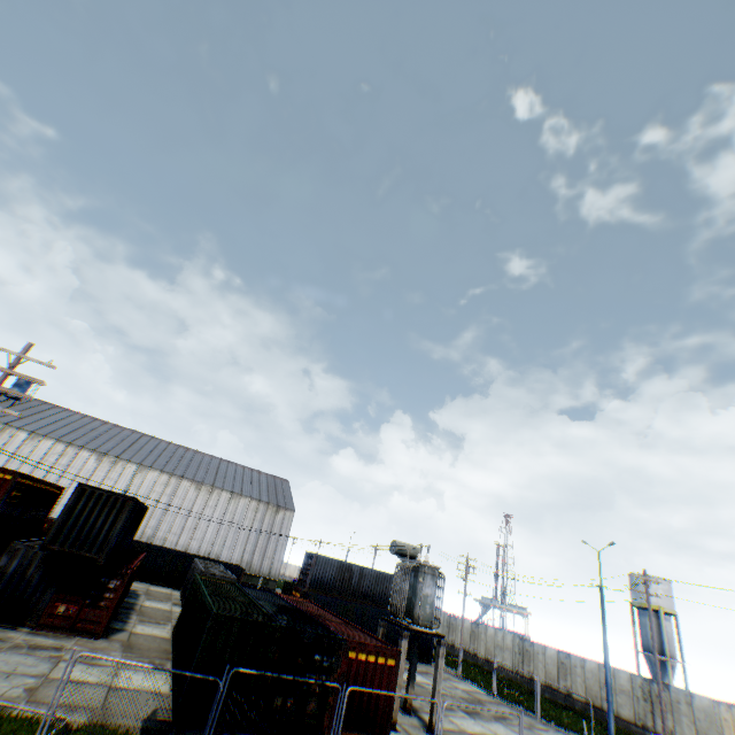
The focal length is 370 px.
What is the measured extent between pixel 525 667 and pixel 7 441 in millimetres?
62525

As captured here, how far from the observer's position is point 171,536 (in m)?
48.1

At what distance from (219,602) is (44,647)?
22.1 ft

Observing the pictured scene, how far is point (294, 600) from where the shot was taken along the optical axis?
77.3 feet

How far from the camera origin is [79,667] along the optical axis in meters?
13.6

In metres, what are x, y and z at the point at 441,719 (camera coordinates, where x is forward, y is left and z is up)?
(12.56, -2.53, -12.03)

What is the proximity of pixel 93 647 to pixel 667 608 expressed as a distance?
177 ft

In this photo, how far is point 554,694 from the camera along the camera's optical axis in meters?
30.3

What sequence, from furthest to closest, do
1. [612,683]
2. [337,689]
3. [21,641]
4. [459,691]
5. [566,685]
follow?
[566,685], [612,683], [459,691], [21,641], [337,689]

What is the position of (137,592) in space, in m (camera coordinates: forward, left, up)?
(29.81, 18.68, -18.21)

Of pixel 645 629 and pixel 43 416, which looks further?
pixel 43 416

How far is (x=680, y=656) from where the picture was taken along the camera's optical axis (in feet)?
131

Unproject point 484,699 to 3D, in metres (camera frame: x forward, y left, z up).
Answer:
(24.30, -7.71, -21.98)

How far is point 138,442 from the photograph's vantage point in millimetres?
57531

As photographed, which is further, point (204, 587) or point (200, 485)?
point (200, 485)

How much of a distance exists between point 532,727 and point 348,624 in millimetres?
12697

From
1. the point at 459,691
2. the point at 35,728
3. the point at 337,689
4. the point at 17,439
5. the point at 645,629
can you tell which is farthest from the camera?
the point at 17,439

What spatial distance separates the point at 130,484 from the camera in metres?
49.1

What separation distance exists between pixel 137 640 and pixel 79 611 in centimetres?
319

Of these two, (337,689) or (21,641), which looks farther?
(21,641)

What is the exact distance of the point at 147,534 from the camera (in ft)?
154

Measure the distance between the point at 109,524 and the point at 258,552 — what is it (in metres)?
39.5

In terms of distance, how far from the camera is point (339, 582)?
33125 millimetres
